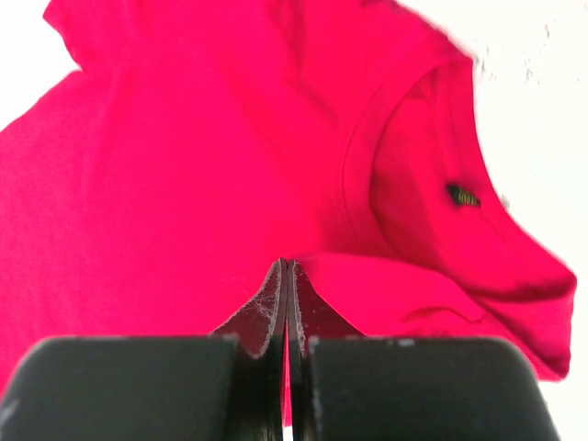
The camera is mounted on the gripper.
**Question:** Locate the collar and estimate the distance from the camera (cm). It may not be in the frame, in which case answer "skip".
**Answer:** x=404, y=175, 23.2 cm

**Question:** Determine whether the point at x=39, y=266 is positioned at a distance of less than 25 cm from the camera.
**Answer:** no

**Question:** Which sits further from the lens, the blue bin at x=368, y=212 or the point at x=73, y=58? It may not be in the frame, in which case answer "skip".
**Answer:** skip

